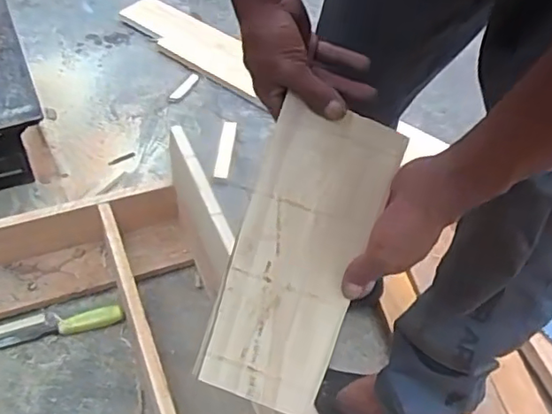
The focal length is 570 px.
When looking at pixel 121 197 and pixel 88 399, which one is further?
pixel 121 197

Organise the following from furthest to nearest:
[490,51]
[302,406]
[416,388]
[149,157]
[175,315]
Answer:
[149,157], [175,315], [416,388], [490,51], [302,406]

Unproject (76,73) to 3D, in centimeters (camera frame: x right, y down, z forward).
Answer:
(-48.8, -32.0, 133.7)

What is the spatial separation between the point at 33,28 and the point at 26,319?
0.876 meters

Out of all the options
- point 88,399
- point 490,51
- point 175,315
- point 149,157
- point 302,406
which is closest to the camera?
point 302,406

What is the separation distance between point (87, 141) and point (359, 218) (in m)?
0.835

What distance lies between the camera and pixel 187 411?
84.2 cm

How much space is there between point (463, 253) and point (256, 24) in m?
0.368

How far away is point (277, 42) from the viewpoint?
51.9cm

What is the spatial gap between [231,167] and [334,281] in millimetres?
690

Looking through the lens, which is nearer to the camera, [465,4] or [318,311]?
[318,311]

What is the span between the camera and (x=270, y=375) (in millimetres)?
526

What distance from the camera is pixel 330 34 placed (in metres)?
0.606

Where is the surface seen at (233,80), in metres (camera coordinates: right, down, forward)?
(-0.111, -0.299, 1.361)

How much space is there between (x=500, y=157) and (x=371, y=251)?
5.14 inches

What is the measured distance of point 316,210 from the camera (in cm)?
53.7

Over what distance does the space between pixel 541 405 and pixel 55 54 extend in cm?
127.1

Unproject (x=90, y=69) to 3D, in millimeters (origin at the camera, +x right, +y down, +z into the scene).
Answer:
(-461, -336, 1363)

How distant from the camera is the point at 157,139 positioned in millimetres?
1233

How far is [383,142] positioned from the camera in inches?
21.24

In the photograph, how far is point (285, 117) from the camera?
0.544 metres

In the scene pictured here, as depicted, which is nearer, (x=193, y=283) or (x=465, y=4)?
(x=465, y=4)

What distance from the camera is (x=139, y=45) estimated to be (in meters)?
1.459
